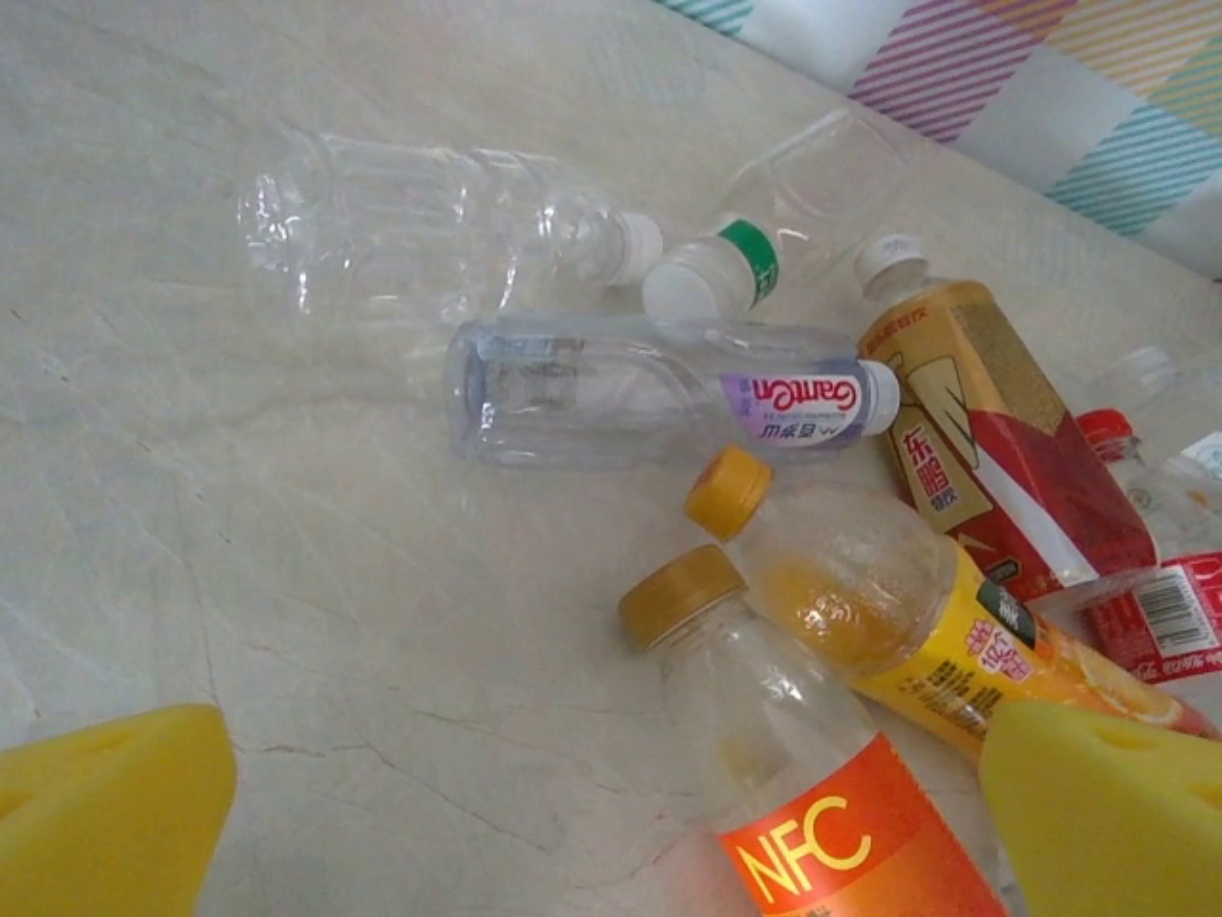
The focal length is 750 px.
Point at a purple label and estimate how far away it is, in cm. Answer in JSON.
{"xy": [791, 411], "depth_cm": 27.1}
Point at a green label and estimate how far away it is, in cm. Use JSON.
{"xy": [739, 234], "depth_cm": 31.1}
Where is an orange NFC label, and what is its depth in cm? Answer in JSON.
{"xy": [863, 845], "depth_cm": 19.2}
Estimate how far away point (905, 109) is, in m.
0.516
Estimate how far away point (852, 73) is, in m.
0.501
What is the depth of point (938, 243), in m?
0.457
